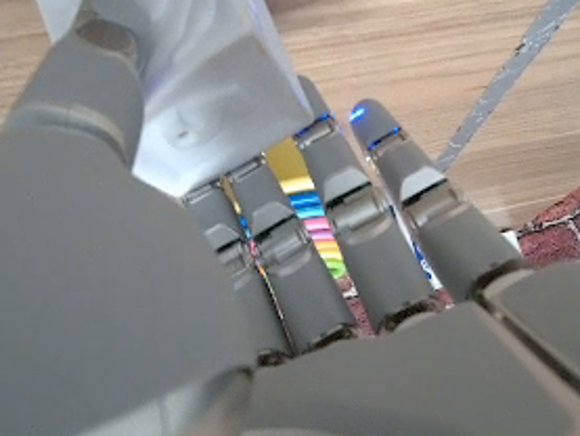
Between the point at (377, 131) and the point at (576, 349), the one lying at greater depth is the point at (377, 131).
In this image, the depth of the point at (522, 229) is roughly 69.9 cm.
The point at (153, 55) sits 12.3 cm from the camera.
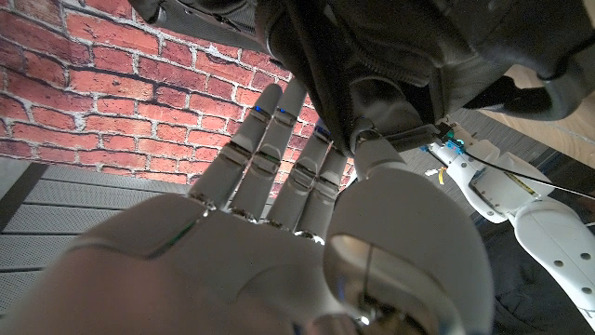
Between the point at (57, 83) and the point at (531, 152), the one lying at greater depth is the point at (531, 152).
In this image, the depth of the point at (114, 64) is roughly 59.0 cm.
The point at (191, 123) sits 78.6 cm from the camera.
